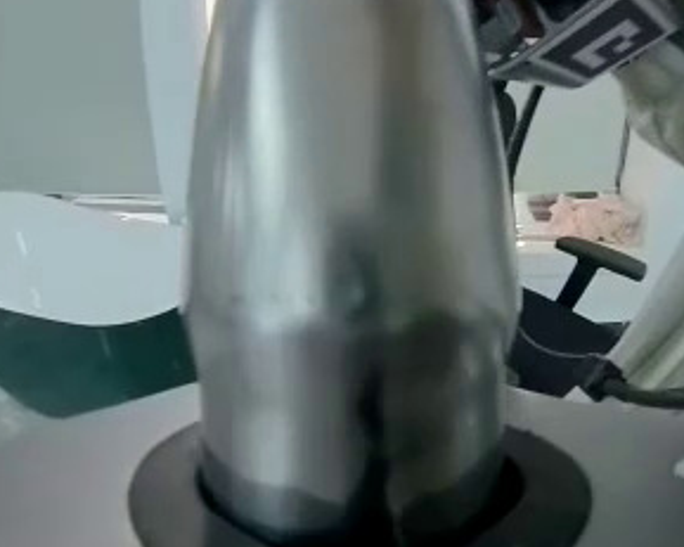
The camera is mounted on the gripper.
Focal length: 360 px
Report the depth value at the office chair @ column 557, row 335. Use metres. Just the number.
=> 0.84
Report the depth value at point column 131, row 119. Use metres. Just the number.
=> 1.31
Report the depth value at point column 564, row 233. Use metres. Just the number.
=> 1.36
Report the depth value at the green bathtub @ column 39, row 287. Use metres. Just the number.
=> 0.88
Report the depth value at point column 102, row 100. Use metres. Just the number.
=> 1.27
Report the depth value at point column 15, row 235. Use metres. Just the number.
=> 1.10
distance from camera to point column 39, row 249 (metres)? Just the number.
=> 1.09
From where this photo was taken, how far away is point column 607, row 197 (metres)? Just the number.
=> 1.32
